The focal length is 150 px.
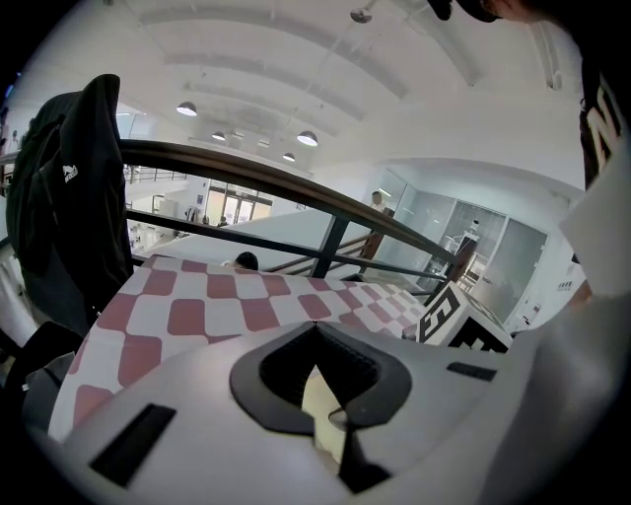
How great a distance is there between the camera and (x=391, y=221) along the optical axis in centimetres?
60.3

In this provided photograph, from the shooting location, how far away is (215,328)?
0.678ft

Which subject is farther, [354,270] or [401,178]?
[401,178]

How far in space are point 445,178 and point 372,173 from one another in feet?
5.154

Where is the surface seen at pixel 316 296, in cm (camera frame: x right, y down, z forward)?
(0.7, 12.7, 40.2)

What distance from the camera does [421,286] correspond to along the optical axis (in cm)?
353.4

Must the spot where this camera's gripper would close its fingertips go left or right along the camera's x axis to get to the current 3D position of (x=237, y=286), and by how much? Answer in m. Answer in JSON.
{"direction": "left", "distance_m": 0.189}

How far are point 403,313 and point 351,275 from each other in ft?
6.806

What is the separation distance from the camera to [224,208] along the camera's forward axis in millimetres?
6291

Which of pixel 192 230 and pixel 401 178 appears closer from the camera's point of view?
pixel 192 230

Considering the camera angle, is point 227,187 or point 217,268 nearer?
point 217,268

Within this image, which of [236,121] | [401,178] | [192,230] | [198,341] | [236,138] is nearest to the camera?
[198,341]

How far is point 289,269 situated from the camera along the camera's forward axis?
2.178 meters

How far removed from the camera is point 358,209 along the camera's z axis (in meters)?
0.513

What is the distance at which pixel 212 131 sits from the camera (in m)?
4.150

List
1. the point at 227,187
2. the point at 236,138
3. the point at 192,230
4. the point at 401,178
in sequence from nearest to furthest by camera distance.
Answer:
the point at 192,230 < the point at 401,178 < the point at 236,138 < the point at 227,187

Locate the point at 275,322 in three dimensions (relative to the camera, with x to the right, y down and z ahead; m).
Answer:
(-0.077, 0.142, 0.273)

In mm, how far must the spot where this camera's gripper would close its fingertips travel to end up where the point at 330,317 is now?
258

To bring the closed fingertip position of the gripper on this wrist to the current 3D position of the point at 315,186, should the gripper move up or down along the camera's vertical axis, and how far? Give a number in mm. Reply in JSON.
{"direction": "up", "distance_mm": 249}

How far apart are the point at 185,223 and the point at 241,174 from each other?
23.6 centimetres

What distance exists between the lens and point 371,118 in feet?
9.242

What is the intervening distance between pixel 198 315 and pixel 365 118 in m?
4.763

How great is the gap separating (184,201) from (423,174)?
29.140 ft

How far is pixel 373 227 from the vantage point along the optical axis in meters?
0.588

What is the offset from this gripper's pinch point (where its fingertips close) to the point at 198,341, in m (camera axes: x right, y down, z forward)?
(-0.186, 0.087, 0.063)

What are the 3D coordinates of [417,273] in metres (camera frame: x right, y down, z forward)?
(0.700, 0.158, 0.888)

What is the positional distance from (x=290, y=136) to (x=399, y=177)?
167.85 inches
